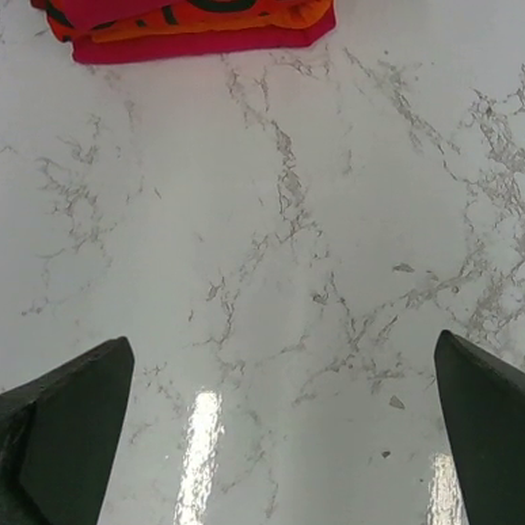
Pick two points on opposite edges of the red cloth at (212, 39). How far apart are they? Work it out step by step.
True size ~ 19.5 cm
Edges: (73, 57), (334, 25)
Size in pixels = sqrt((334 - 73)**2 + (57 - 25)**2) = 263 px
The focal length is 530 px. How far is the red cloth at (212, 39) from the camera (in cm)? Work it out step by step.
Depth = focal length * true size / size in pixels = 530 * 19.5 / 263 = 39.3 cm
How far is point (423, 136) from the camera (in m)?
0.391
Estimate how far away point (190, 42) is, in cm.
38.5
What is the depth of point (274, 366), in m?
0.354
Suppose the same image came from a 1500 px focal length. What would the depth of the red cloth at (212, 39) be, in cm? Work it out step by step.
Depth = focal length * true size / size in pixels = 1500 * 19.5 / 263 = 111.2 cm
